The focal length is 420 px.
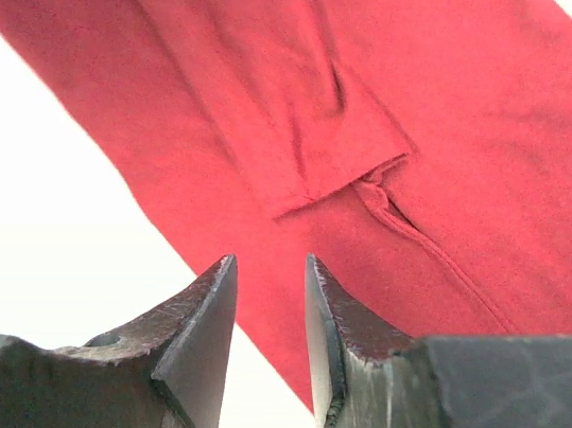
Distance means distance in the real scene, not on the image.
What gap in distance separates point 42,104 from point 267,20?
0.457 ft

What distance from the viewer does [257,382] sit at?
243 millimetres

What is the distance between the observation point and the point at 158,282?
9.58 inches

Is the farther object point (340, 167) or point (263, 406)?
point (263, 406)

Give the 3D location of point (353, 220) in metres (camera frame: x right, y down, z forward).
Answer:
(0.036, 0.004, 0.221)

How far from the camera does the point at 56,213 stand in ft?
0.809

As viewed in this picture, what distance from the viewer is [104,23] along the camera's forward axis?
9.10 inches

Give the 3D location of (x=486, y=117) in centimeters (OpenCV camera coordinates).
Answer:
(10.1, -4.9, 20.9)

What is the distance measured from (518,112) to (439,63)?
4.7 centimetres

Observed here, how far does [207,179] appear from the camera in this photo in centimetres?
23.4

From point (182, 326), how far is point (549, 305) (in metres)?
0.206

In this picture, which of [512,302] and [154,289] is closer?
[512,302]

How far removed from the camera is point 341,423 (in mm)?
60

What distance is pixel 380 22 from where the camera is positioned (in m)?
0.215

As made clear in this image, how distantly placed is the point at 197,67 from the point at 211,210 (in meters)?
0.079

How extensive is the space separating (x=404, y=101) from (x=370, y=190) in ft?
0.161

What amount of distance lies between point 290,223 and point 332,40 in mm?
99

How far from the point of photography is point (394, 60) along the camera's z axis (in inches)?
8.48

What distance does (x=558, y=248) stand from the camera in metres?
0.211

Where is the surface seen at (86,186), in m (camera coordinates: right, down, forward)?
(-0.117, -0.016, 0.242)

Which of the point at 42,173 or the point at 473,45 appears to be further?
the point at 42,173
